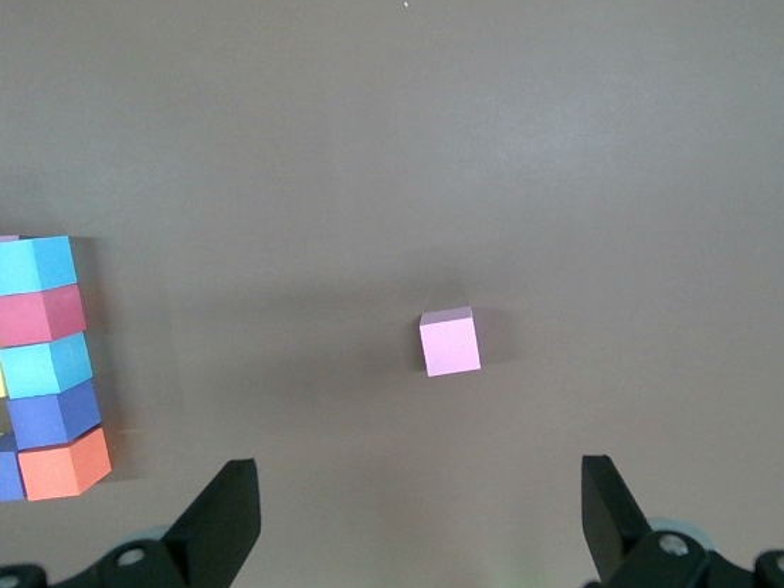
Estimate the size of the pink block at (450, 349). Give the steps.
Actual size ~ 6.9 cm
Edges: (444, 311), (454, 371)
Apparent size = sqrt((454 - 444)**2 + (371 - 311)**2) = 61 px
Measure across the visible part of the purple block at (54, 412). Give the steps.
Actual size ~ 5.7 cm
Edges: (50, 395), (62, 442)
Apparent size = sqrt((62 - 50)**2 + (442 - 395)**2) = 49 px
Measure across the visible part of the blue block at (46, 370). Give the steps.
Actual size ~ 5.8 cm
Edges: (41, 343), (51, 392)
Apparent size = sqrt((51 - 41)**2 + (392 - 343)**2) = 50 px
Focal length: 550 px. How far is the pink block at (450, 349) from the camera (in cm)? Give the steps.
Distance from the camera = focal length * actual size / apparent size = 550 * 6.9 / 61 = 62.2 cm
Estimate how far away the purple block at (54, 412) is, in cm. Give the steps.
Distance from the camera = focal length * actual size / apparent size = 550 * 5.7 / 49 = 64.0 cm
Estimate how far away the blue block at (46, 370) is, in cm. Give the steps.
Distance from the camera = focal length * actual size / apparent size = 550 * 5.8 / 50 = 63.8 cm
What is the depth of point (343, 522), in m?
0.71
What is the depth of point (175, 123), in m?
0.65
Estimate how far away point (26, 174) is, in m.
0.66
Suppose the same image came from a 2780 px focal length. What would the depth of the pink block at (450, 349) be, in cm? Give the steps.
Distance from the camera = focal length * actual size / apparent size = 2780 * 6.9 / 61 = 314.5 cm
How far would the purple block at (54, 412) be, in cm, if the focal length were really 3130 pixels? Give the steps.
Distance from the camera = focal length * actual size / apparent size = 3130 * 5.7 / 49 = 364.1 cm
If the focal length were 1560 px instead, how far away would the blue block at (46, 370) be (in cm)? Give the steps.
Distance from the camera = focal length * actual size / apparent size = 1560 * 5.8 / 50 = 181.0 cm
